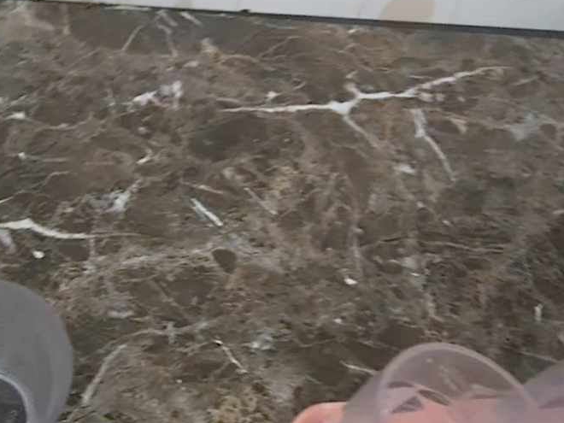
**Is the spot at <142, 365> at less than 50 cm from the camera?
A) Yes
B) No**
A

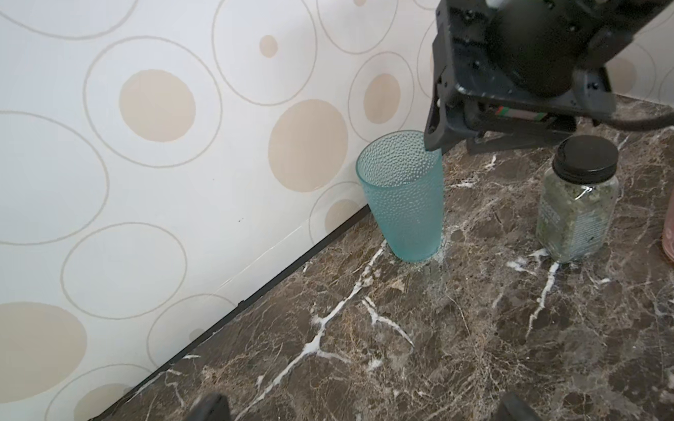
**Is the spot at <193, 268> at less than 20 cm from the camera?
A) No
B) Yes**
A

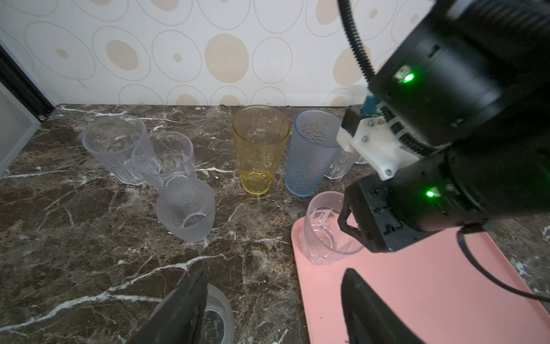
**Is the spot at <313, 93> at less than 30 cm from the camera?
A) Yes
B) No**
B

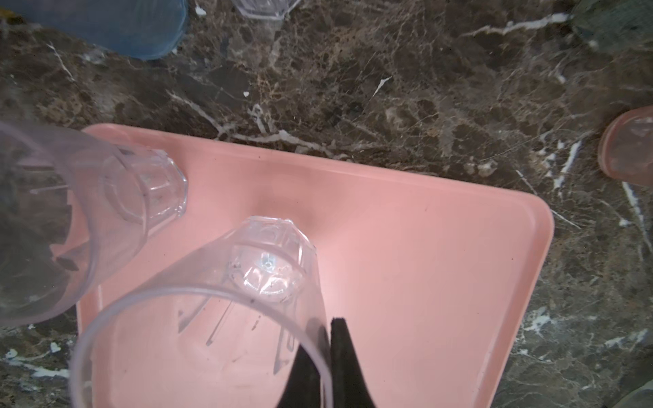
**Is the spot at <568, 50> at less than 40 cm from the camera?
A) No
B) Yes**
B

